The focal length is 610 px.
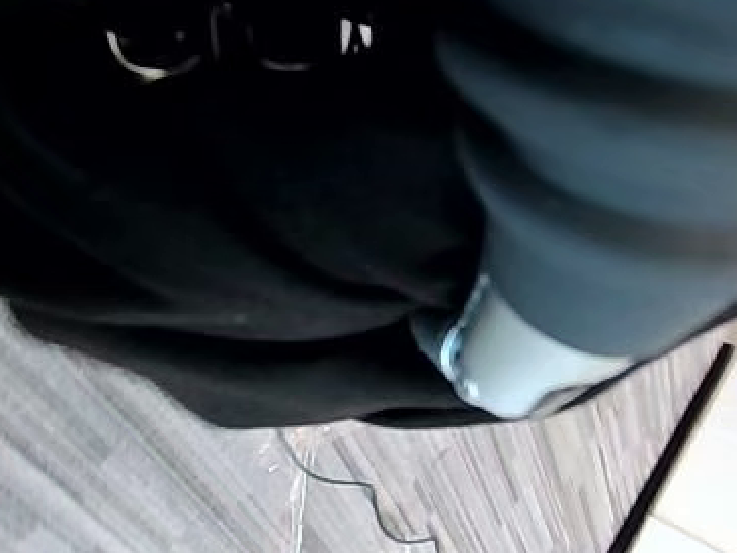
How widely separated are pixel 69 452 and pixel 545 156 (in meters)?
0.945

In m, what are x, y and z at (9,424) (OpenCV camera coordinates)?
(-0.471, 0.191, 0.812)

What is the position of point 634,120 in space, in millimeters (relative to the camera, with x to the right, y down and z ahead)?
(30, -18, 69)

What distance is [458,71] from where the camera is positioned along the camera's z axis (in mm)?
78

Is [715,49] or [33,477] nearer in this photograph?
[715,49]

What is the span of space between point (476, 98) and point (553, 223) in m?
0.020

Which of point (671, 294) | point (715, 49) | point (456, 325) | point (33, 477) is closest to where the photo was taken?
point (715, 49)

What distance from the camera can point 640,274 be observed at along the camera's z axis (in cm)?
8.6

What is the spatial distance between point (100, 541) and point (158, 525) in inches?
3.40

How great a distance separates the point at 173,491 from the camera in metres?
0.989

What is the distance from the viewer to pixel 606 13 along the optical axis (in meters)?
0.062

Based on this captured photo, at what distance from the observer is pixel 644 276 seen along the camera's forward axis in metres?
0.087

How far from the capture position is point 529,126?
0.245 feet

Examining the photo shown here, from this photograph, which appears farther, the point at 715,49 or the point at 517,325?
the point at 517,325

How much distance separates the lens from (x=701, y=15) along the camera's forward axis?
0.193ft

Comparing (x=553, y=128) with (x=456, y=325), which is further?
(x=456, y=325)

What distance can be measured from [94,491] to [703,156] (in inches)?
39.46

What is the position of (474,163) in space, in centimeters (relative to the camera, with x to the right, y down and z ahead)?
(1.5, -1.6, 8.6)

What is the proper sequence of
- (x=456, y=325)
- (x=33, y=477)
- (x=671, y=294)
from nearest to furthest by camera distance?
(x=671, y=294), (x=456, y=325), (x=33, y=477)

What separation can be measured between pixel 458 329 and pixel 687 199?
54mm

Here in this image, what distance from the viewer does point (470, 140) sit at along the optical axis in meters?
0.086

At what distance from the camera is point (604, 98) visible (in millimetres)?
69
